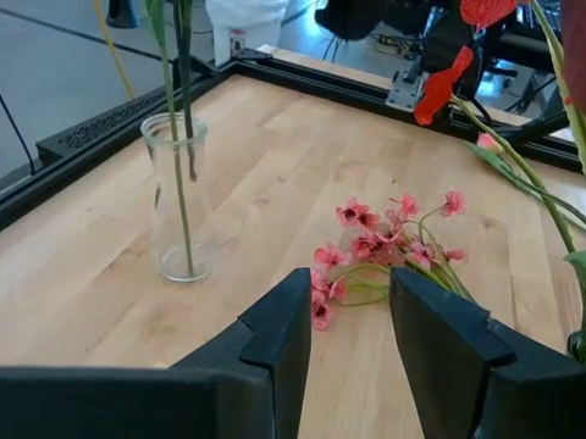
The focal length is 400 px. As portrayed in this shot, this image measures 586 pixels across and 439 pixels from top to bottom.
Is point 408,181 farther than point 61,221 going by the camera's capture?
Yes

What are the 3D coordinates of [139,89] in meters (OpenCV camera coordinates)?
(-0.986, -0.839, 2.606)

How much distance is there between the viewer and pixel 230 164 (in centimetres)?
52.3

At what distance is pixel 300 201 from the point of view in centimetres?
48.1

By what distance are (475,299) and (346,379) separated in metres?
0.170

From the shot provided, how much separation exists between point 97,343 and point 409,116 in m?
0.581

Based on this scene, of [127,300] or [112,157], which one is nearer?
[127,300]

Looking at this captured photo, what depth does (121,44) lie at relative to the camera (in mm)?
3136

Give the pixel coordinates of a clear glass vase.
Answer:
[181,201]

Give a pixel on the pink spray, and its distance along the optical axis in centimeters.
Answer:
(388, 237), 40.7 centimeters

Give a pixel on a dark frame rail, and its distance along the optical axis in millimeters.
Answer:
(321, 79), 745 millimeters

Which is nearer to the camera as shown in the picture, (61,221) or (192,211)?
(192,211)

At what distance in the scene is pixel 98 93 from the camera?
246.6 cm

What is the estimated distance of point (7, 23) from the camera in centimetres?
307.7

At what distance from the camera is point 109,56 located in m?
2.913

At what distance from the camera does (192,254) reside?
369mm

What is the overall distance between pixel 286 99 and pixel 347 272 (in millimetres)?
398

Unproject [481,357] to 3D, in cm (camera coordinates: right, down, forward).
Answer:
(2.9, 2.2, 5.9)

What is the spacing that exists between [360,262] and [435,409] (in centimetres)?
33.0

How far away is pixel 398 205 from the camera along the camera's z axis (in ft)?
1.641
